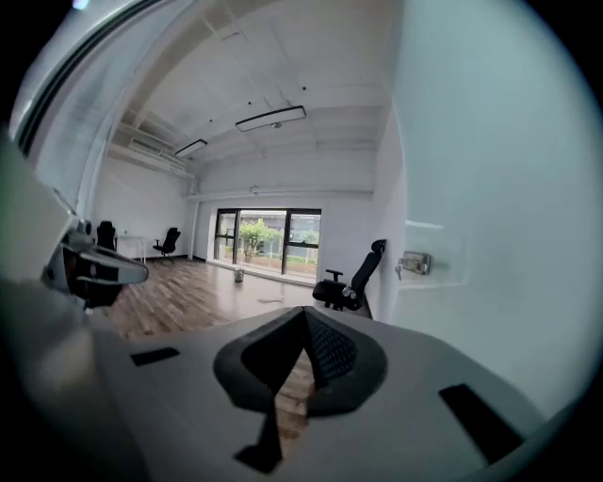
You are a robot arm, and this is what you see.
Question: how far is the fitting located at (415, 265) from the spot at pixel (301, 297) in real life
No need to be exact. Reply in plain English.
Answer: Roughly 2.2 m.

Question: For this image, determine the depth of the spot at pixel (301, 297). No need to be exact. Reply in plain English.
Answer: It's roughly 2.4 m from the lens.

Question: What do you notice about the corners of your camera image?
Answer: They are dark, with fisheye vignetting.

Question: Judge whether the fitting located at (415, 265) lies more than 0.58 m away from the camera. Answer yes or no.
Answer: No.

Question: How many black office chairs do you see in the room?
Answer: There are three black office chairs.

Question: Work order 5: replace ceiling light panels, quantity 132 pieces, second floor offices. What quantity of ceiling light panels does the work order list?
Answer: The work order lists 132 pieces.

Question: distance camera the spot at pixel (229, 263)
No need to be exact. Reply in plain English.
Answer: Its depth is about 4.0 m.

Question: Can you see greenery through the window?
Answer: Yes, there is greenery visible outside the window.

